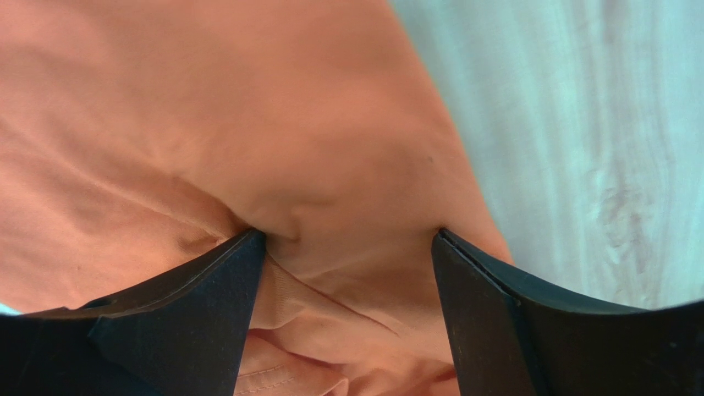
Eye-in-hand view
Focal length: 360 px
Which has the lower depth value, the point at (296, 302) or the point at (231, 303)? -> The point at (231, 303)
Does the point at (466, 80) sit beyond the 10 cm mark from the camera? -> Yes
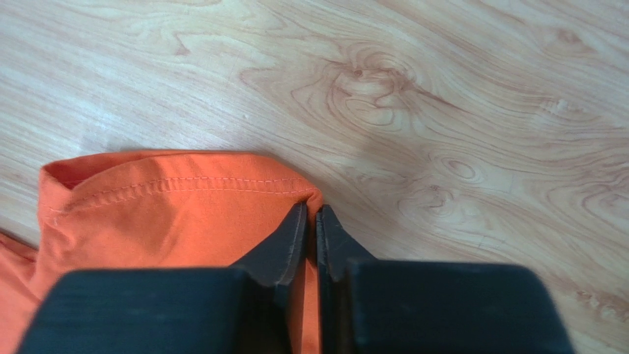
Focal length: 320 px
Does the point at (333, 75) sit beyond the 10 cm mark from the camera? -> Yes
